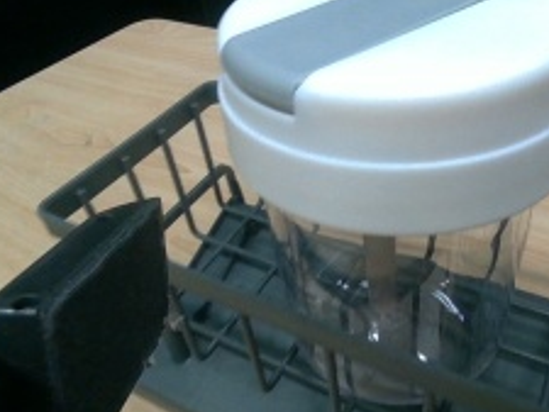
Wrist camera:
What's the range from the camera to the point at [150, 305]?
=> It's about 8.8 cm away.
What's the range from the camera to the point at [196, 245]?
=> It's about 30.4 cm away.
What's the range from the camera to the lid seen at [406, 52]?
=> It's about 9.3 cm away.
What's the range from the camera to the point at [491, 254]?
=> It's about 11.5 cm away.
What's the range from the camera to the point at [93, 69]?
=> It's about 49.9 cm away.
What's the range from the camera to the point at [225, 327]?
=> It's about 22.3 cm away.
